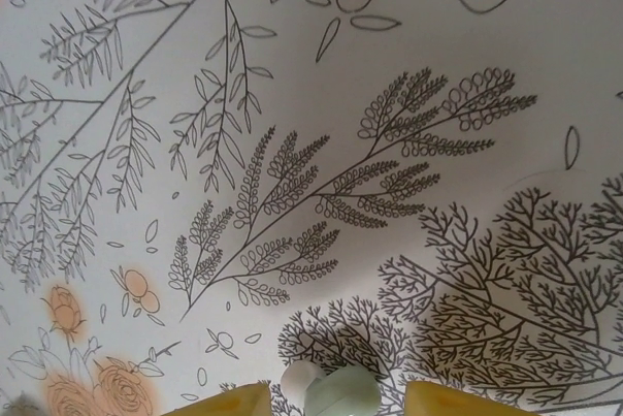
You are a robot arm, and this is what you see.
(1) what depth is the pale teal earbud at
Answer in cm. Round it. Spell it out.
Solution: ten centimetres
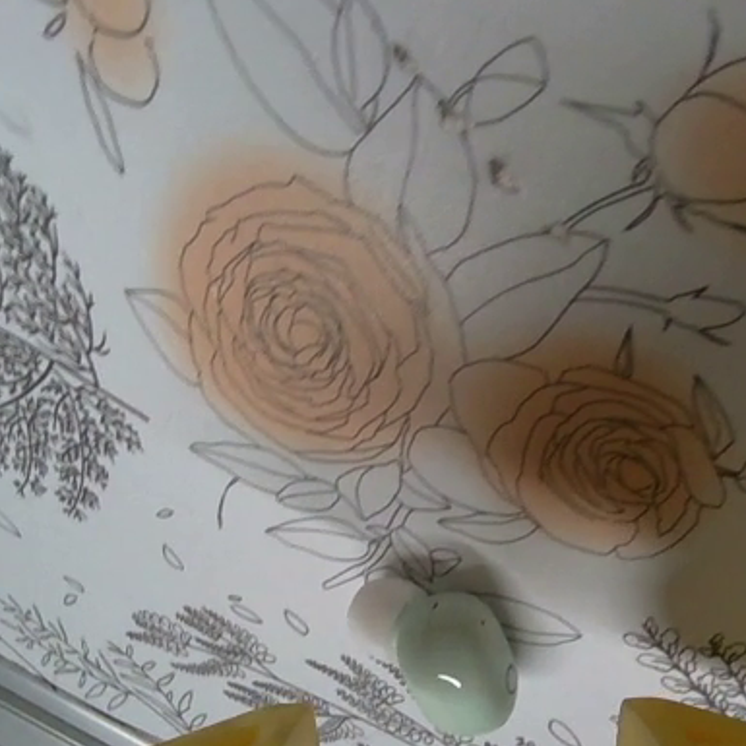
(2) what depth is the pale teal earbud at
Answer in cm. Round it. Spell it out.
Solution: nine centimetres
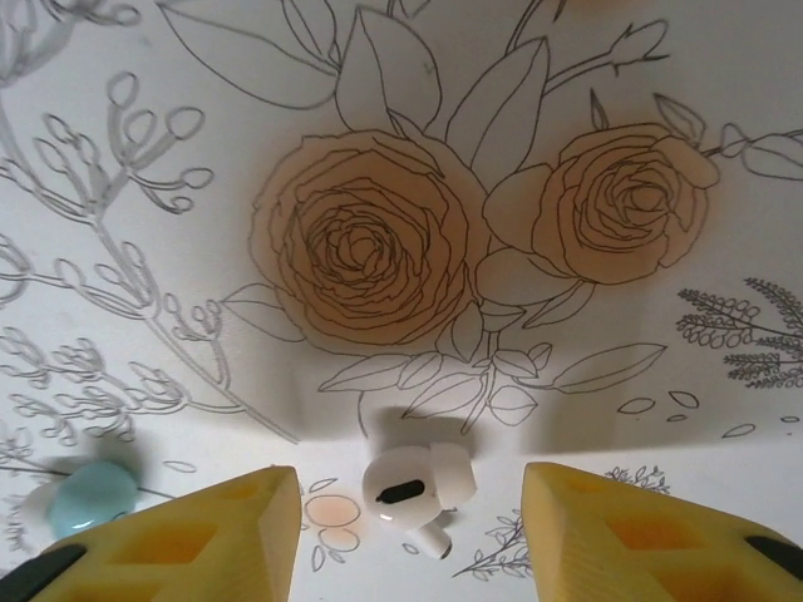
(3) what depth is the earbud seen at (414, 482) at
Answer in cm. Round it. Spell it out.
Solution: nine centimetres
